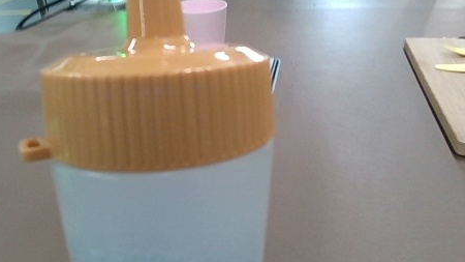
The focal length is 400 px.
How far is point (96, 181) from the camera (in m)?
0.075
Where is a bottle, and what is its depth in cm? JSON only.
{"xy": [164, 199], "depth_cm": 7.6}
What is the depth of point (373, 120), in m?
0.487
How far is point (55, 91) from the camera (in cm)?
7.8
